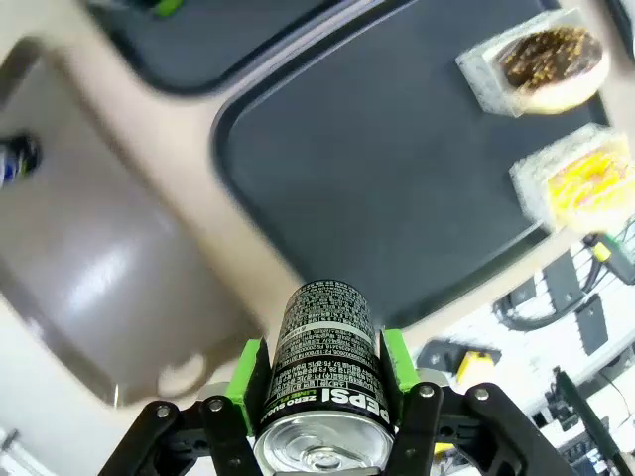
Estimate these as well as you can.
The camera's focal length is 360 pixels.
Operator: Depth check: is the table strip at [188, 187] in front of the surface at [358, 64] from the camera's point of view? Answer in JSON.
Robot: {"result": false}
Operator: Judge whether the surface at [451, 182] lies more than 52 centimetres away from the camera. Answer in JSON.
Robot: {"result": false}
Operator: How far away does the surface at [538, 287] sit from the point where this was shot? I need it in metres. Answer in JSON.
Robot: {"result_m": 0.509}
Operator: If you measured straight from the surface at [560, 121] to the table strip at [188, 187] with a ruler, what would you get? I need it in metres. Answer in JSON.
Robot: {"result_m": 0.343}
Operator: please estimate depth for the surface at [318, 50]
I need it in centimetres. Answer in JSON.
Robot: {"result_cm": 24.9}
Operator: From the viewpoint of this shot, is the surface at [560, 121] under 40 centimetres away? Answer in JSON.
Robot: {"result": true}
